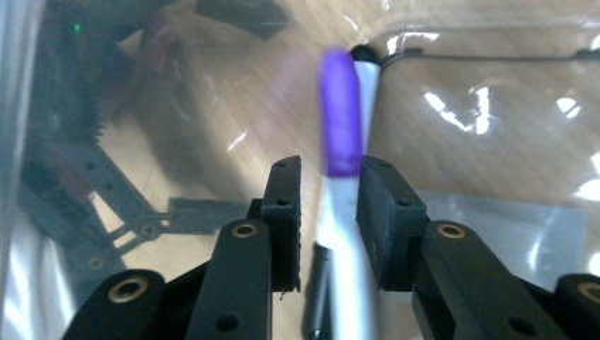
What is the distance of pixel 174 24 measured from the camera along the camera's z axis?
18.6 cm

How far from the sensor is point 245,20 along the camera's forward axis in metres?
0.172

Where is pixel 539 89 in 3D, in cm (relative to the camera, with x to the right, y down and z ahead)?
(10.0, -3.3, 12.7)

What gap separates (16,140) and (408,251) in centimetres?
13.8

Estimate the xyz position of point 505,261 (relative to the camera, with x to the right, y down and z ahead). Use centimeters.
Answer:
(8.8, 3.9, 13.0)

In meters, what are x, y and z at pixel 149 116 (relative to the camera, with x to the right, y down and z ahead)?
(-0.094, -0.033, 0.192)

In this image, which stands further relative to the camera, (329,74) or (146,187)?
(146,187)

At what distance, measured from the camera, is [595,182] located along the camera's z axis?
0.121 metres

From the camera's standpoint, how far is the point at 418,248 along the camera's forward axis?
75 millimetres

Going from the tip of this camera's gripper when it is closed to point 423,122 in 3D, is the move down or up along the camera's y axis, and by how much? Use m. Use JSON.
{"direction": "up", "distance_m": 0.028}

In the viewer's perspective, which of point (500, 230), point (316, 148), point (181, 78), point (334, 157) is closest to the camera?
point (334, 157)

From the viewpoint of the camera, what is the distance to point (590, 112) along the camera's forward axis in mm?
121

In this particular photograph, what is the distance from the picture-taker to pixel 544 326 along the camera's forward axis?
0.047 meters

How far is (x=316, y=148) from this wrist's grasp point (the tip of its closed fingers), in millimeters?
49

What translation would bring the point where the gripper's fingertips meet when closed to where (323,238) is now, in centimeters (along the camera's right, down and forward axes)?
(0.0, 2.0, 0.4)

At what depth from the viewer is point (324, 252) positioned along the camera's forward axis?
11.6 centimetres

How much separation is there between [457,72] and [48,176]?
177mm

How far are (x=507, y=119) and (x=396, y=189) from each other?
8.4 cm

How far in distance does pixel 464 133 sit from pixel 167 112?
0.536 ft

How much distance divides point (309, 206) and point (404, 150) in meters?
0.054

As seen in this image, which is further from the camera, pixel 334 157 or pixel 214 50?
pixel 214 50

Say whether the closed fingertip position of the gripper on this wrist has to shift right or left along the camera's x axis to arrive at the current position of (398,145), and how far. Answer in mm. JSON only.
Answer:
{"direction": "right", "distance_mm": 37}

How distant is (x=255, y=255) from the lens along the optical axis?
0.063 metres

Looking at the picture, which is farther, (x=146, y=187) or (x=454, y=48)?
(x=146, y=187)

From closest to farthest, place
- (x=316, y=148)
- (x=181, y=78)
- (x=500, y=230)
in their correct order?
1. (x=500, y=230)
2. (x=316, y=148)
3. (x=181, y=78)

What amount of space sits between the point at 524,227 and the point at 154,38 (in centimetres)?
22.2

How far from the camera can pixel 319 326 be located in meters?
0.115
